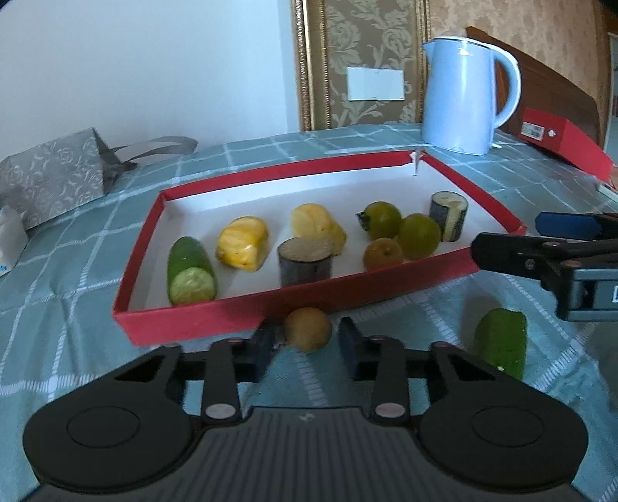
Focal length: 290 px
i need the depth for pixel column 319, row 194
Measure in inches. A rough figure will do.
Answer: 12
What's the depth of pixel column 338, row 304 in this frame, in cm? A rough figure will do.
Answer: 18
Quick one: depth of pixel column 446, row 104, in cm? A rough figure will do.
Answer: 44
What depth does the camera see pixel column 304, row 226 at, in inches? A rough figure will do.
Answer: 9
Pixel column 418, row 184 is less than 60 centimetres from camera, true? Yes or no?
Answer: Yes.
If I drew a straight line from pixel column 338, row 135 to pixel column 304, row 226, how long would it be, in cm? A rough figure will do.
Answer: 40
